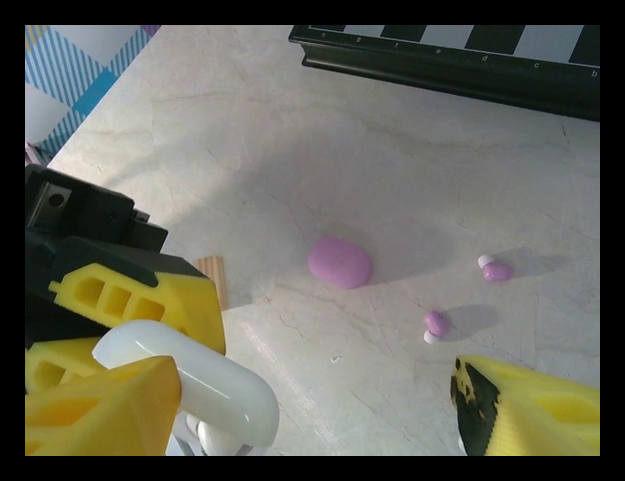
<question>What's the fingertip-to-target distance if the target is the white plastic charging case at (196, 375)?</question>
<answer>I'd put it at 1.3 in.</answer>
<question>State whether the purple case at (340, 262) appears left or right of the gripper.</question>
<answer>Right, I think.</answer>
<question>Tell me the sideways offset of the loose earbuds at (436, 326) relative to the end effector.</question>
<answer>4.1 in to the right to line up with the loose earbuds at (436, 326).</answer>
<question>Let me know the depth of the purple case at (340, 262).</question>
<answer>Looks like 12.9 in.</answer>
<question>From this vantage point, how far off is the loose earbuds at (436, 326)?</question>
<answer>It's about 11.5 in away.</answer>
